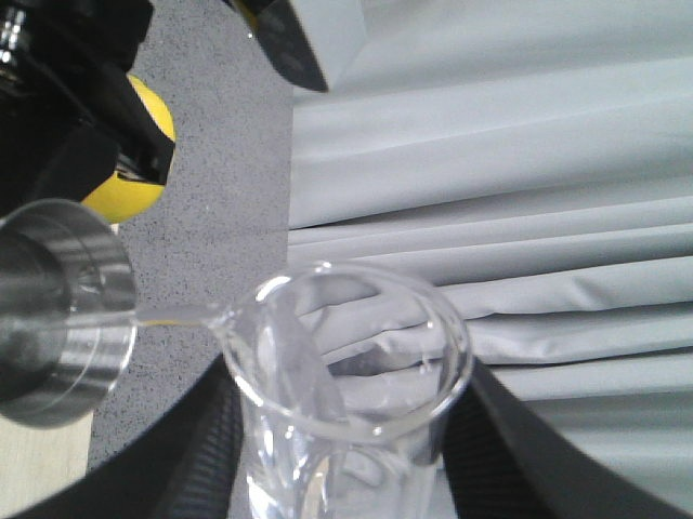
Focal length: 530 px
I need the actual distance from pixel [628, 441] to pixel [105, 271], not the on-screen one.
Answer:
54.3 cm.
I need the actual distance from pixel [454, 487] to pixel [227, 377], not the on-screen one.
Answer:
5.0 cm.
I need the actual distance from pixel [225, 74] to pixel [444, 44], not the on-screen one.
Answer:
31.3 cm.
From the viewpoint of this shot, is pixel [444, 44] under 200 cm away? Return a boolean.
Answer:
True
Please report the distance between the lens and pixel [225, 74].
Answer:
57.0 cm.
